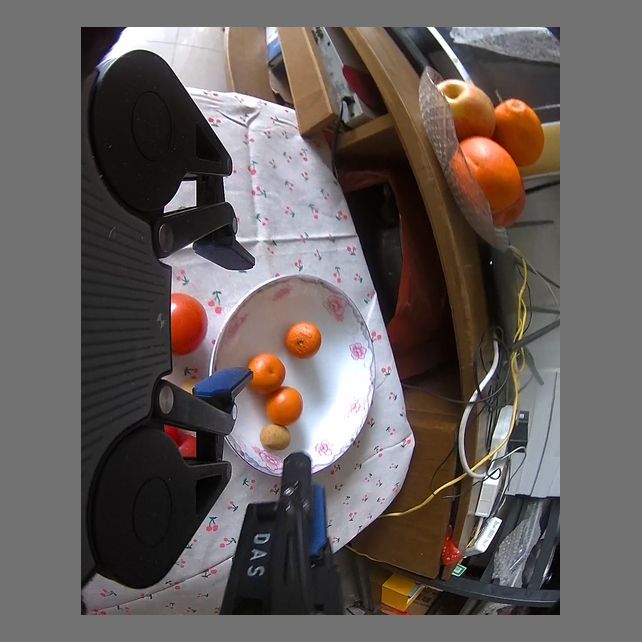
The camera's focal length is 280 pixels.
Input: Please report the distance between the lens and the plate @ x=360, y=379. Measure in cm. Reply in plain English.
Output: The camera is 29.7 centimeters from the plate @ x=360, y=379.
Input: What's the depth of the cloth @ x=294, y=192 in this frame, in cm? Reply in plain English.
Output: Depth: 28.5 centimeters.
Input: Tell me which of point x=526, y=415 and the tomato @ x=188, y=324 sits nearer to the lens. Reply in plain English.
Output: The closer one is the tomato @ x=188, y=324.
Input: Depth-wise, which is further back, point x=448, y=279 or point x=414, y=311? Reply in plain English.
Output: Point x=414, y=311, I'd say.
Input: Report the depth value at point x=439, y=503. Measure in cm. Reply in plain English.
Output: The depth is 33.7 centimeters.
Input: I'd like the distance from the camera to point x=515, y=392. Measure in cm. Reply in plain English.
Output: 32.6 centimeters, roughly.
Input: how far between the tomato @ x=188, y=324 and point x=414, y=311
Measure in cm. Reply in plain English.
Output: Around 30.4 centimeters, point to point.
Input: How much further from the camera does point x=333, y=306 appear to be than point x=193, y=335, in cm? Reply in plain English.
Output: It's 10.6 centimeters deeper.
